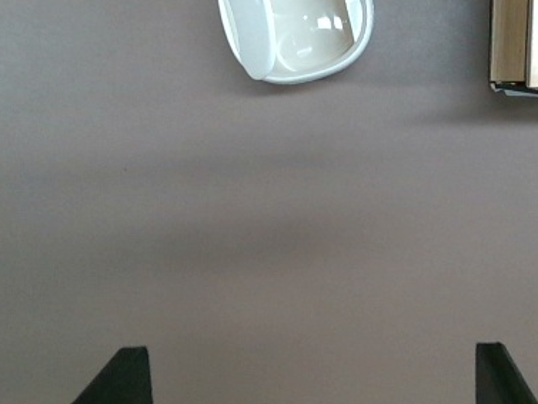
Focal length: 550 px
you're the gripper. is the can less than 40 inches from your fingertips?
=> yes
